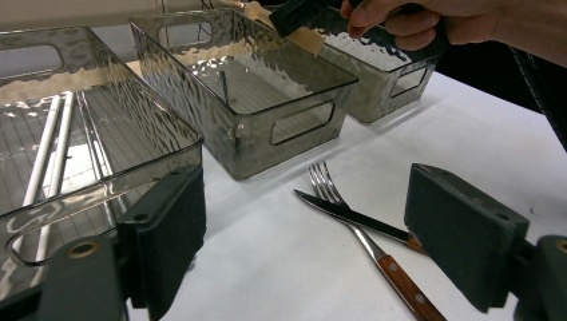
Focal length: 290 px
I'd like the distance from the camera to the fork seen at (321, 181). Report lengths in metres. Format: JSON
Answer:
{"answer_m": 0.295}
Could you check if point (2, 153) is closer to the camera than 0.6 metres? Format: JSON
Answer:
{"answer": true}
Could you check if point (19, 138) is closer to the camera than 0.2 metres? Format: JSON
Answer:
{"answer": false}
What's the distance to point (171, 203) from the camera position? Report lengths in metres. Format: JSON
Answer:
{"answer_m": 0.072}
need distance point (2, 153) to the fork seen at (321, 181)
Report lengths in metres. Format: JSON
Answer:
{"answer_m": 0.302}
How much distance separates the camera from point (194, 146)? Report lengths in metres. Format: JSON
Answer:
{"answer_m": 0.196}
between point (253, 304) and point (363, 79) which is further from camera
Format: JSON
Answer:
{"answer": "point (363, 79)"}
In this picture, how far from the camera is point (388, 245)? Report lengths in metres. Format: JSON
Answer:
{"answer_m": 0.246}
